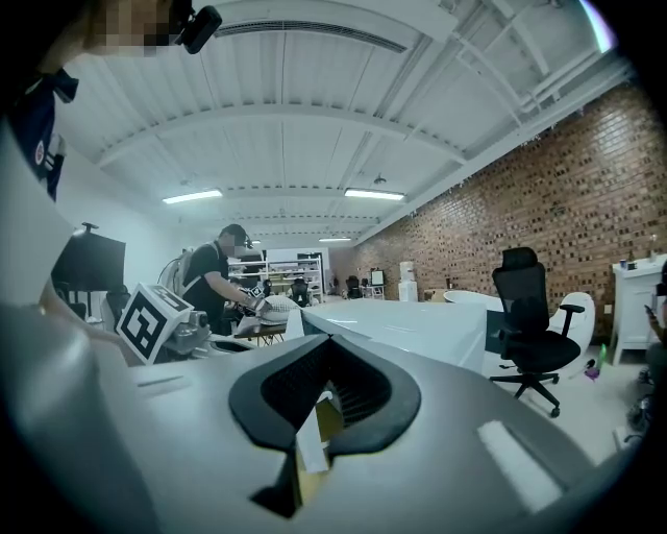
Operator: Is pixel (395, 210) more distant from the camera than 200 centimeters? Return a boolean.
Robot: true
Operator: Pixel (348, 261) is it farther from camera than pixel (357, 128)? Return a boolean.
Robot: true
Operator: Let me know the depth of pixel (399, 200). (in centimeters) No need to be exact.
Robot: 355 centimeters
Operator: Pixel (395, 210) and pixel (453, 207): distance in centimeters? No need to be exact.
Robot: 182 centimeters
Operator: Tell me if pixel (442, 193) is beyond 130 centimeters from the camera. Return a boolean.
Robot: true
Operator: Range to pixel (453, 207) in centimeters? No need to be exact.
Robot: 227 centimeters
